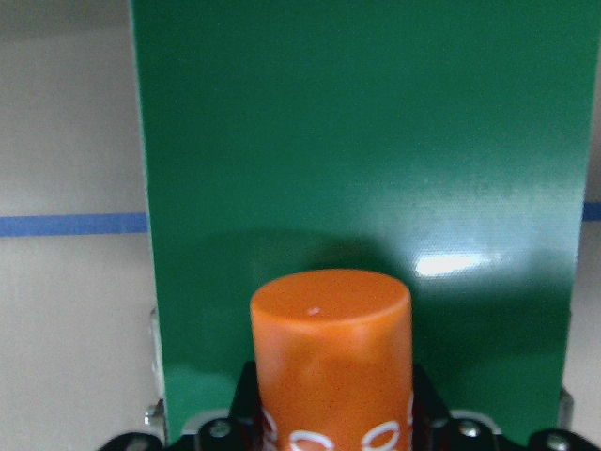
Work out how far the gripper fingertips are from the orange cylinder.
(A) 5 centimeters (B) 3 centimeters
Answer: (A) 5 centimeters
